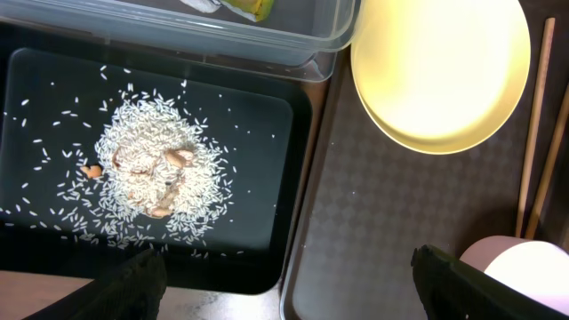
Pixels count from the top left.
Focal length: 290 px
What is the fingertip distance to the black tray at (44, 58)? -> The black tray at (44, 58) lies roughly 0.283 metres from the fingertips.
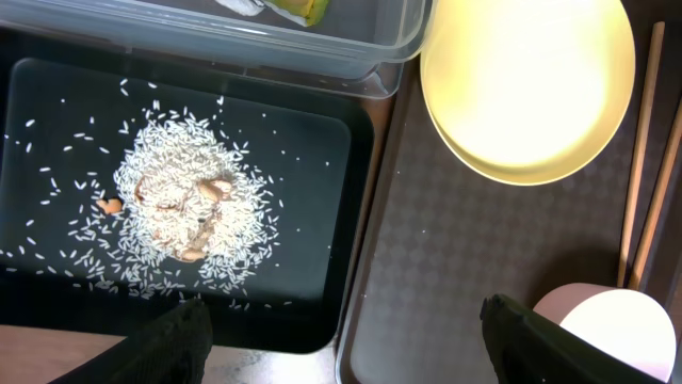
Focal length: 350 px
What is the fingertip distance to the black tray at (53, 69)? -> The black tray at (53, 69) lies roughly 0.283 metres from the fingertips.
